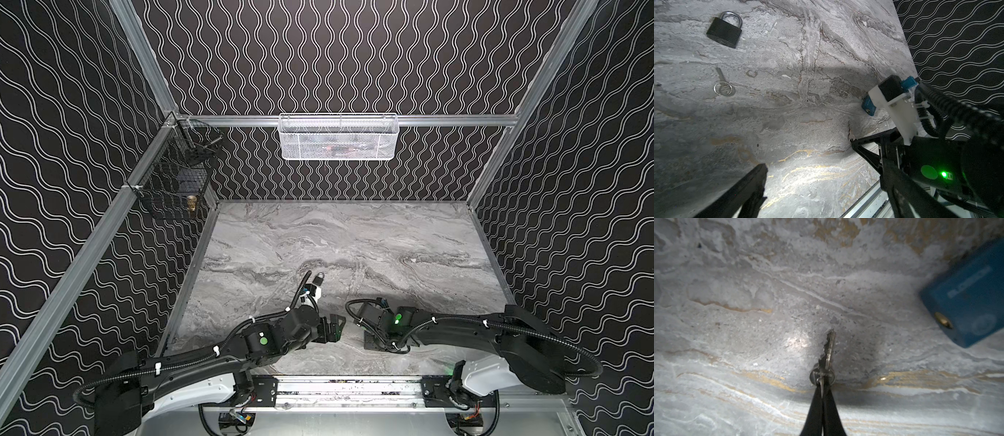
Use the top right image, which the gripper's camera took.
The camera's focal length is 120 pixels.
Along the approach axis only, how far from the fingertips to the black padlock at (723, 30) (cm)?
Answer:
13.1 cm
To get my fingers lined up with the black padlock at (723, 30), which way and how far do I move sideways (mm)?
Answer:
137 mm left
